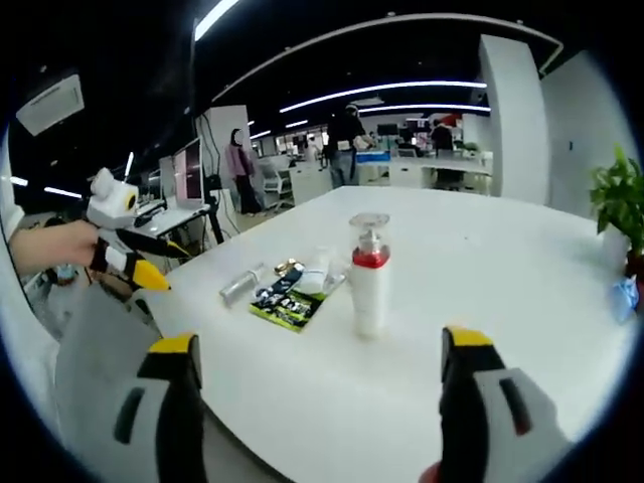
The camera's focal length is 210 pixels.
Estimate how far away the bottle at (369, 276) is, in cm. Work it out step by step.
Actual size ≈ 4.5 cm
Edges: (350, 276), (389, 276)
Size in the image = 389 − 350 = 39 px
Depth = focal length × actual size / size in the image = 210 × 4.5 / 39 = 24.2 cm
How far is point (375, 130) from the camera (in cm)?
496.7
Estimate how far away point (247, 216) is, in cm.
350.8
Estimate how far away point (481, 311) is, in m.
0.250
